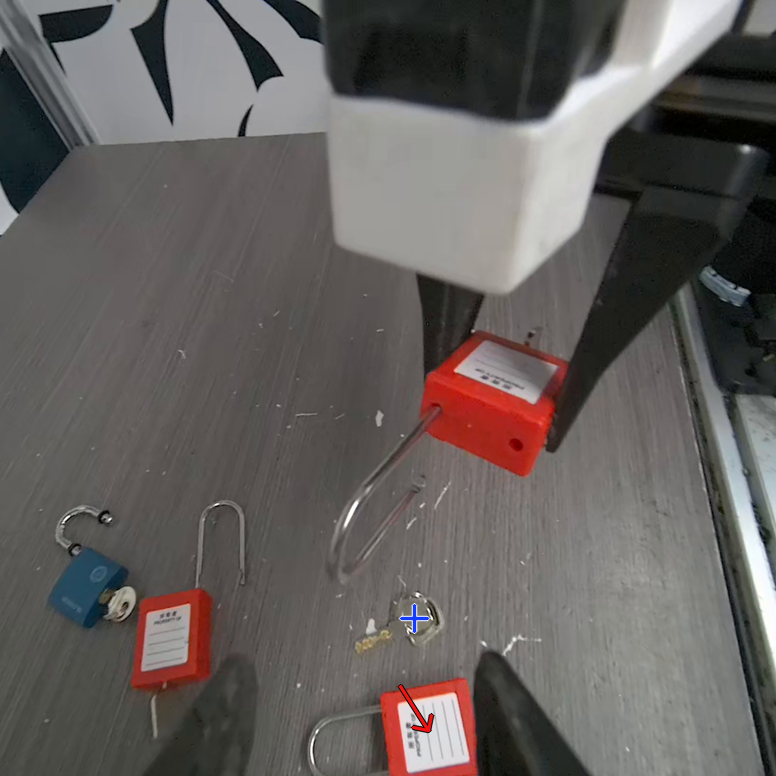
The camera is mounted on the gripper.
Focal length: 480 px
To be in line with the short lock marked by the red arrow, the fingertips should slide 35 mm right.
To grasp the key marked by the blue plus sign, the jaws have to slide right.
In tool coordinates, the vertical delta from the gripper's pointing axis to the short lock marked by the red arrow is 149 mm down.
